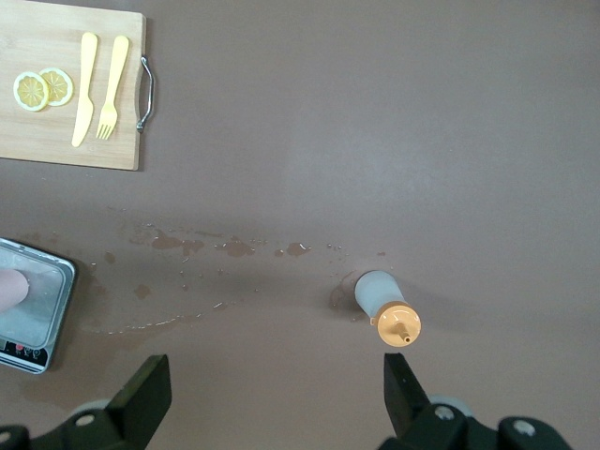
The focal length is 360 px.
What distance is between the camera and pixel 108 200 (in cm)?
59.5

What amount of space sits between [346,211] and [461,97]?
254 mm

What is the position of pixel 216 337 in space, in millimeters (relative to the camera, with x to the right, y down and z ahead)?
(-146, 187, 613)

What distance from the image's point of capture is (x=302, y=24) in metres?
0.562

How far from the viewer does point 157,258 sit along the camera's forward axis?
602 mm

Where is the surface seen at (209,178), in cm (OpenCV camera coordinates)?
(-15.0, -7.8, 58.7)

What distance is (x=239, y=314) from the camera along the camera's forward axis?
23.95 inches

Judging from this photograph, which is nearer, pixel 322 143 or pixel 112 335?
pixel 322 143

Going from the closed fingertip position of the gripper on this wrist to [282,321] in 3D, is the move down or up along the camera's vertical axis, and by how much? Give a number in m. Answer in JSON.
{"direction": "down", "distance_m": 0.099}

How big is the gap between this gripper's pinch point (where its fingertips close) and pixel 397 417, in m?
0.058

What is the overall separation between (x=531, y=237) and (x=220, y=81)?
560 millimetres

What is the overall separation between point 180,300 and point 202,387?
0.158m

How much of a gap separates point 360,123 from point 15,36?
547 millimetres

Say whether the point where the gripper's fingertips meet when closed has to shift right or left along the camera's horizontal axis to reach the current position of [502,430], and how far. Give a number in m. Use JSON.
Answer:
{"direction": "right", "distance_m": 0.065}

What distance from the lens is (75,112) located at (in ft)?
1.843

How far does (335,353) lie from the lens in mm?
612

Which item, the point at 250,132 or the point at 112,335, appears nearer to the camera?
the point at 250,132

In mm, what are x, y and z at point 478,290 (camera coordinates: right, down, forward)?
(292, 105, 597)

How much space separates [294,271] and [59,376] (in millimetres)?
453

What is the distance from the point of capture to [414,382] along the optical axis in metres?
0.122

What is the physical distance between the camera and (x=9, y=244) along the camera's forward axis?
57.4 centimetres

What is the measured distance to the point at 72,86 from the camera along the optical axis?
556mm

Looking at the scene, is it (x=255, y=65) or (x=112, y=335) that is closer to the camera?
(x=255, y=65)

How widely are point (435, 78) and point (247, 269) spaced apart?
0.427m

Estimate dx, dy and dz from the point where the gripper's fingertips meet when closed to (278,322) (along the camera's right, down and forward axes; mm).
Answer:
(-28, 100, 444)
